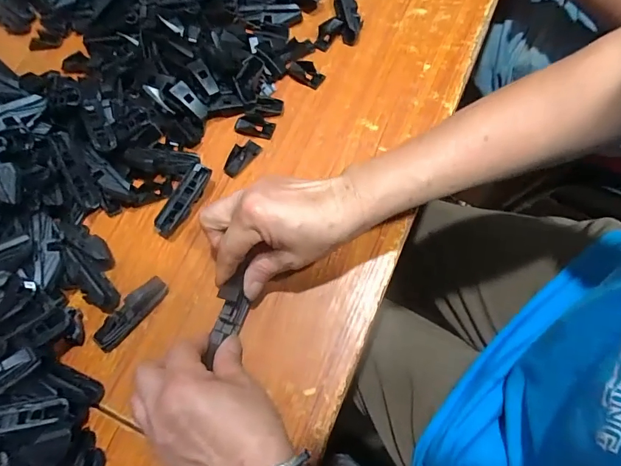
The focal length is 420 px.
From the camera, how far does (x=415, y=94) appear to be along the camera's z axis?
42.7 cm

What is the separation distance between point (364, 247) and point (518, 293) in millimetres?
198

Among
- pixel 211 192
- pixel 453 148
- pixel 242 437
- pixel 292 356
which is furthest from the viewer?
pixel 211 192

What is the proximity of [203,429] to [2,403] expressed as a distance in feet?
0.606

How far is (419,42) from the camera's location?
1.478 ft

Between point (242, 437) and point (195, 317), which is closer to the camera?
point (242, 437)

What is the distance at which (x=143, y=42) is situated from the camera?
464 millimetres

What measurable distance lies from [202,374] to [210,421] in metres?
0.032

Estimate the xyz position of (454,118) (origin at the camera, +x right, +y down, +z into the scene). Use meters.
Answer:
(0.111, -0.088, 0.324)

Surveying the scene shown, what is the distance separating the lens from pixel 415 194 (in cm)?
30.8

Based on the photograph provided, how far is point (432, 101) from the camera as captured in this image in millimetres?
422

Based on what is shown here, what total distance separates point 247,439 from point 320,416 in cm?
8.6

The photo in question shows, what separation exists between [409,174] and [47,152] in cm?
32.8

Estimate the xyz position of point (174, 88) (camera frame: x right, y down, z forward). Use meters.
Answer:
(-0.137, -0.146, 0.423)

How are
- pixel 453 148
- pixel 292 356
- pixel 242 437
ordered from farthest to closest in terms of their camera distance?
1. pixel 292 356
2. pixel 453 148
3. pixel 242 437

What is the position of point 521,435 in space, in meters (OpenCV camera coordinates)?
(0.176, 0.169, 0.351)

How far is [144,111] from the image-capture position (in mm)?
417

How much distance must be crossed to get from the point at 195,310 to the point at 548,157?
1.014 ft

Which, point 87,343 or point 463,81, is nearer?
point 87,343

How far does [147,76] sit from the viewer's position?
0.449 m

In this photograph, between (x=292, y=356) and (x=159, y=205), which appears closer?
(x=292, y=356)

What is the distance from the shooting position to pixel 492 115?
0.994 ft

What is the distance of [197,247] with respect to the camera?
392 mm
